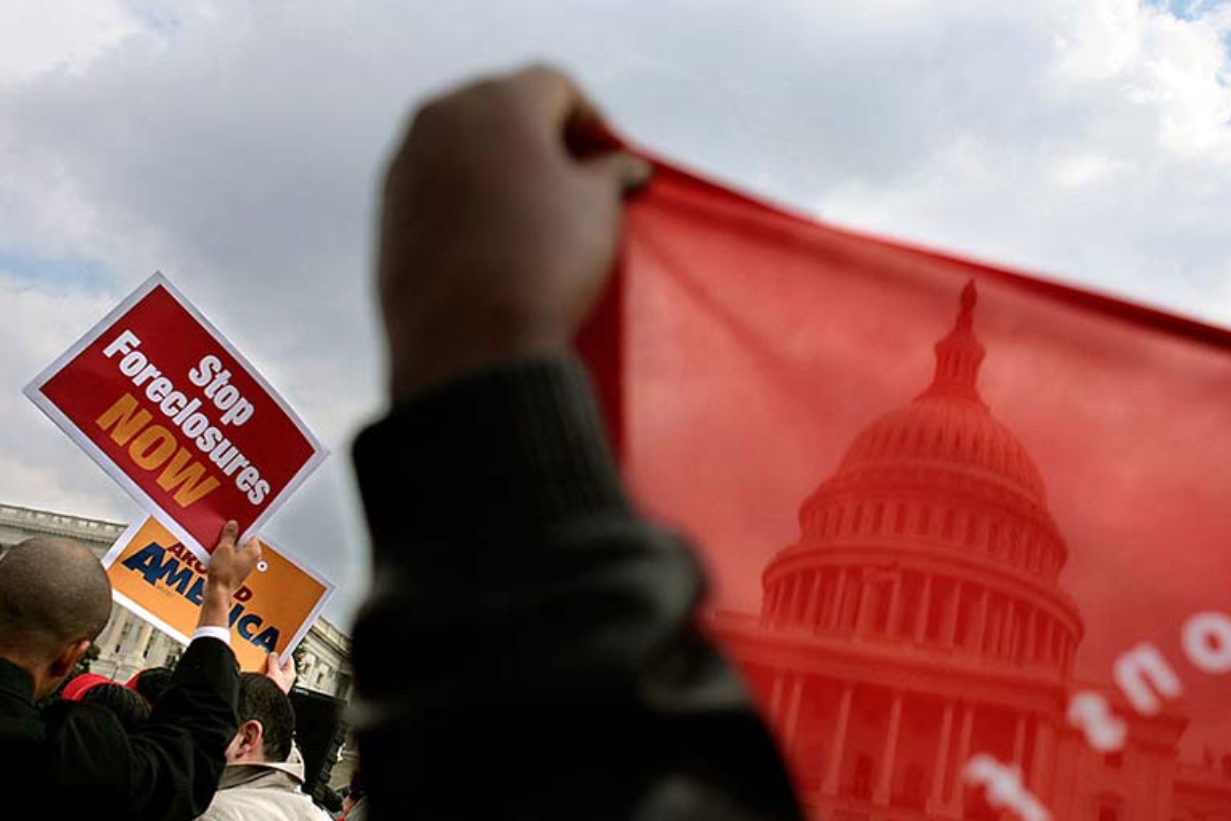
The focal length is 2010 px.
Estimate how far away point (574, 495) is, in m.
1.492
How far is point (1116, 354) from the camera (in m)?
2.173
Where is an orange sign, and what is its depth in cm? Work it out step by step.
Location: (182, 590)
Opposite edges: (103, 561), (314, 619)
Size in the image = √((314 − 103)² + (619 − 561)²) = 219 px
Physical size ≈ 46.9 cm
Distance = focal length × physical size ÷ size in the image = 2010 × 46.9 ÷ 219 = 430.5 cm
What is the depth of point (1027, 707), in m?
2.099
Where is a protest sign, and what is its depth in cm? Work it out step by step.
Location: (177, 418)
Opposite edges: (84, 338), (280, 502)
Size in the image = √((280 − 84)² + (502 − 338)²) = 256 px
Physical size ≈ 47.0 cm
Distance = focal length × physical size ÷ size in the image = 2010 × 47.0 ÷ 256 = 369.0 cm
